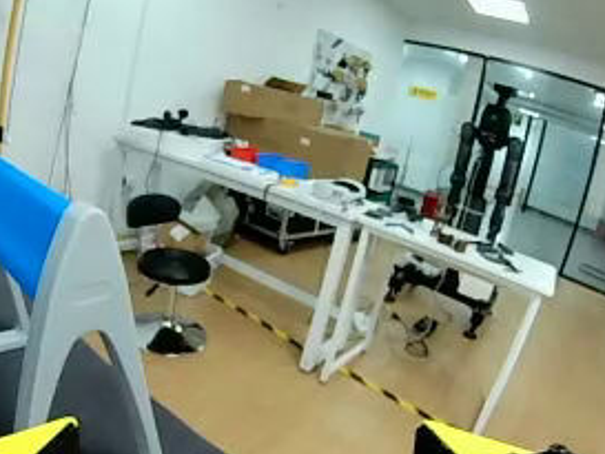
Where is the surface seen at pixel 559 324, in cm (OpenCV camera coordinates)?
(208.7, 73.2, 330.1)

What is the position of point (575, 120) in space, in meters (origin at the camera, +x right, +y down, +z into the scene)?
(3.196, -1.276, 4.702)

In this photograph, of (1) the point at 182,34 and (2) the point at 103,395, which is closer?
(2) the point at 103,395

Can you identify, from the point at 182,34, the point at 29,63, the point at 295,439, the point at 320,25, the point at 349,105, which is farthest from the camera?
the point at 349,105

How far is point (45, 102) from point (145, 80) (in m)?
0.741

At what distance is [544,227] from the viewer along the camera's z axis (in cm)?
500.1

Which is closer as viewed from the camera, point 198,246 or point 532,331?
point 198,246

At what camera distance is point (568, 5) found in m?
3.295

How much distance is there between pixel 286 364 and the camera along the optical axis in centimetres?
204.2

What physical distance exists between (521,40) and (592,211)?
2133mm

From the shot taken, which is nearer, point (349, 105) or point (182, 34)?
point (182, 34)

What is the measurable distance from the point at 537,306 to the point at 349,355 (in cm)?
97.5

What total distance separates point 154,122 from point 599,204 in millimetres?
4780

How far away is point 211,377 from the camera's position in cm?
181.1

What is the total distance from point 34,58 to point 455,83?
15.846 feet

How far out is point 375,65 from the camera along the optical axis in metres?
5.284

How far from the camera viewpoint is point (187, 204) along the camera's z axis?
10.941ft

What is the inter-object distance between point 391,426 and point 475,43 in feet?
16.353

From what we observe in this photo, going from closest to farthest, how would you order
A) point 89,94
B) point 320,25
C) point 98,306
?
point 98,306 → point 89,94 → point 320,25

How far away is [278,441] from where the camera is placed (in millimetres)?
1526

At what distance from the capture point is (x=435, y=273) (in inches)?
127.42

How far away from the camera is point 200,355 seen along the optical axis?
195.3 cm

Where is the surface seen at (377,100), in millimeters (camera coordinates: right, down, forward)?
(949, -1566, 5623)
